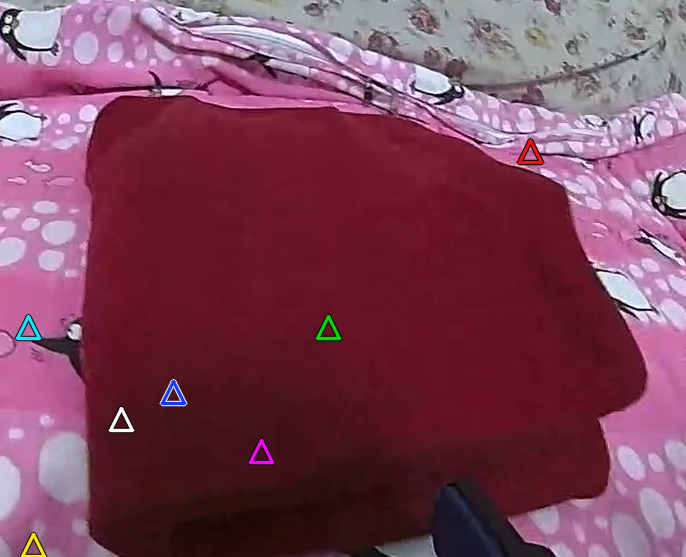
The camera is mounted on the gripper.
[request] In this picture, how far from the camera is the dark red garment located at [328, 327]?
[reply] Approximately 6.8 in.
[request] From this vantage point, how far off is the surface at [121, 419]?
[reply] Around 5.7 in.
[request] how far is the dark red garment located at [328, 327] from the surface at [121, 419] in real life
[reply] Straight line: 2.6 in.
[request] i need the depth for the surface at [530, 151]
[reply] The camera is 19.1 in from the surface at [530, 151].
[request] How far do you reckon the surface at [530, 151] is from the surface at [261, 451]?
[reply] It's about 16.6 in.
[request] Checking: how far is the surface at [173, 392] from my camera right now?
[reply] Roughly 5.9 in.
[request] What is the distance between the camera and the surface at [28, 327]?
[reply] About 7.6 in.
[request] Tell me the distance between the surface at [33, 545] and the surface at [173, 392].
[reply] Roughly 2.5 in in a straight line.
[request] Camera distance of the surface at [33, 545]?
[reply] The camera is 5.3 in from the surface at [33, 545].
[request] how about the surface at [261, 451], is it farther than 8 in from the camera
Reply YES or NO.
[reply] NO
